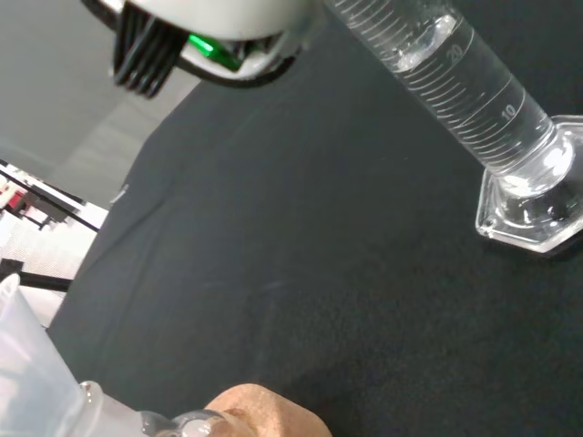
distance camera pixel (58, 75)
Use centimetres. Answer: about 121.0 cm
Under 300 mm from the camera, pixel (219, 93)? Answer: no
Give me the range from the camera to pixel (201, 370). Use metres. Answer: about 0.336 m
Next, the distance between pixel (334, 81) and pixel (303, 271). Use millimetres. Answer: about 196 mm
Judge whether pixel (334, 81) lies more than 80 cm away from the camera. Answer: no
